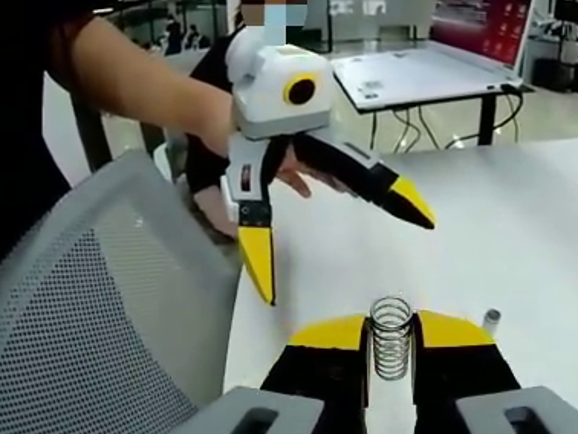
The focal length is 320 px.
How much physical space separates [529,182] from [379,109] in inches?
10.56

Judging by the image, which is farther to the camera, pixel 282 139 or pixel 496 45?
pixel 496 45

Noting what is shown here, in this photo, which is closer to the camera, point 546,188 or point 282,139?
point 282,139

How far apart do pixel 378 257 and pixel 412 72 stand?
1.043 ft

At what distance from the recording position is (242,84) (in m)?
0.230

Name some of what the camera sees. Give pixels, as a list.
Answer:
- mesh chair (75,317)

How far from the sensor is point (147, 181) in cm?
28.9

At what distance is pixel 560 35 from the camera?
3.036 m

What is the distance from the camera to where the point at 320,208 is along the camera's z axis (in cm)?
44.4

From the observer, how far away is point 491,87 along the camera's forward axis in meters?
0.357

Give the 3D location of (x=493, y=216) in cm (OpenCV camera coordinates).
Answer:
(25.7, 0.5, 35.5)

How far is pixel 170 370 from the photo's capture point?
9.11 inches

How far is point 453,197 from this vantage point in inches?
16.06

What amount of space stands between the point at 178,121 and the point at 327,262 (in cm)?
21.5

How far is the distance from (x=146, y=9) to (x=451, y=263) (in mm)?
6362

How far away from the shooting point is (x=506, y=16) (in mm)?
335

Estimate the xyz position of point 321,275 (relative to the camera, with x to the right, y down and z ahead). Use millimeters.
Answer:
(33, 62, 338)

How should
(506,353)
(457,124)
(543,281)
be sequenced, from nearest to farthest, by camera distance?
(506,353) < (543,281) < (457,124)
